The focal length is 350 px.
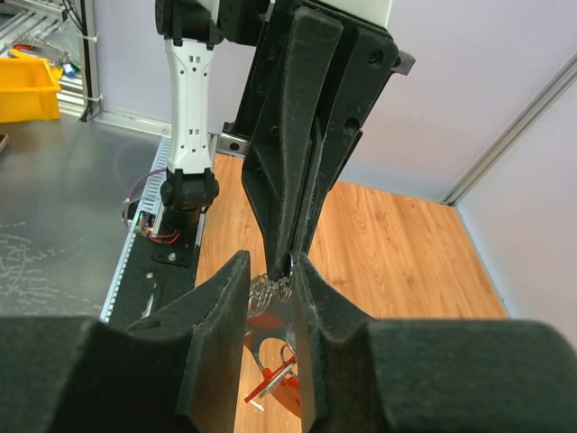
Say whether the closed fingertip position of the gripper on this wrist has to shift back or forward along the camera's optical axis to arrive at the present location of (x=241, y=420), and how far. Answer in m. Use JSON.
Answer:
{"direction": "forward", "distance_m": 0.342}

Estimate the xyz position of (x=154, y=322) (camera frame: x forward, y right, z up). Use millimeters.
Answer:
(74, -28, -23)

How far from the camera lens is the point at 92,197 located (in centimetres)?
65.8

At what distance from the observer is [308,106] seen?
164 millimetres

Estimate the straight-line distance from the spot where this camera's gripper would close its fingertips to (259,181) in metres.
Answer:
0.070

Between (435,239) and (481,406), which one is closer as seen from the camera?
(481,406)

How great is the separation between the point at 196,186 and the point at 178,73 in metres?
0.173

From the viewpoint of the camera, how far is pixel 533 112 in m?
0.850

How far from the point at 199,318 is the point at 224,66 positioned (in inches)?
30.78

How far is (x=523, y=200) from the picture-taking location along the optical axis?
0.849 meters

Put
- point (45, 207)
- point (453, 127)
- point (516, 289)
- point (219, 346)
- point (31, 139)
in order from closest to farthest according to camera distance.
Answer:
point (219, 346), point (45, 207), point (31, 139), point (516, 289), point (453, 127)

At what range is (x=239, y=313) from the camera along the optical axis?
0.395ft

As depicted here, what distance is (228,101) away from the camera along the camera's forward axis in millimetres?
831

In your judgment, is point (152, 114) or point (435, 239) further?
point (435, 239)

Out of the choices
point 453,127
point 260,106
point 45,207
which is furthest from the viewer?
point 453,127

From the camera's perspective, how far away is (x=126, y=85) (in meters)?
0.790

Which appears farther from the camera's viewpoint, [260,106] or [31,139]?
[31,139]

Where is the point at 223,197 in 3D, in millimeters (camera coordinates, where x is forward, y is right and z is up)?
(768, -137, 37)

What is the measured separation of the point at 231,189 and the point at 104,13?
42.6 centimetres

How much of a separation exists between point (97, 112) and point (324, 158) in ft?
2.650

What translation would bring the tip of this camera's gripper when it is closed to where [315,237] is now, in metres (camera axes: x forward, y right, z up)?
(0.625, 0.073, -0.032)

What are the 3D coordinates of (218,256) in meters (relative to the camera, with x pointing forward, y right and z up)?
(0.662, -0.126, -0.080)

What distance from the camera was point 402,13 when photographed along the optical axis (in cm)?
70.4

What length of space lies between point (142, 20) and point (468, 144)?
0.842m

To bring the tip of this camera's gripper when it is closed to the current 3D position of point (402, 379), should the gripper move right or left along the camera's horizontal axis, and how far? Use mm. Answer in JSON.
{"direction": "right", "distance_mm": 17}

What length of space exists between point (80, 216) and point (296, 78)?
599 millimetres

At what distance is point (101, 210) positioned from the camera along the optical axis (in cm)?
64.5
